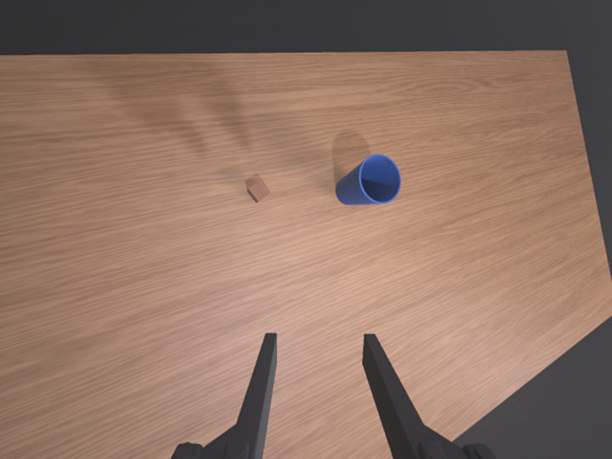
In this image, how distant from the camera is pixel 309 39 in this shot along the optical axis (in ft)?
4.053

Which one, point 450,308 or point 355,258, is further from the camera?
point 450,308

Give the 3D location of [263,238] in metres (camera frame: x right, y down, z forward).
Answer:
(-0.075, 0.016, 0.414)

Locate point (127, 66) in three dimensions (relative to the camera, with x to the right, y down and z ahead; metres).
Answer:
(-0.270, -0.245, 0.356)

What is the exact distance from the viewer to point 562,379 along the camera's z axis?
185.5cm

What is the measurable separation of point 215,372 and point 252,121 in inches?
16.74

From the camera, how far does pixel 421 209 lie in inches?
21.09

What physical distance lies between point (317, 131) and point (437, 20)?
1.813 metres

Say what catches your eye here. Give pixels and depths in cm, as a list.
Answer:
- block (258, 191): 38.9 cm
- cup (373, 181): 44.0 cm

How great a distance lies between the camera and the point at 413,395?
1.670 ft

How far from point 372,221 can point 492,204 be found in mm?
374

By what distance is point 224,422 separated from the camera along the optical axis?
382mm

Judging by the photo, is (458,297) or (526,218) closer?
(458,297)

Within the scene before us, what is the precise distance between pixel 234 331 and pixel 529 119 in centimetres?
95.7

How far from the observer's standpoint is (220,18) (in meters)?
1.088

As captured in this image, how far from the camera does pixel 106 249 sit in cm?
33.9

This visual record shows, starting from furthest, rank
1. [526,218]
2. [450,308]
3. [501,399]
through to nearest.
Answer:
1. [526,218]
2. [501,399]
3. [450,308]

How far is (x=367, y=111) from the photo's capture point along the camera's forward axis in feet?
1.631
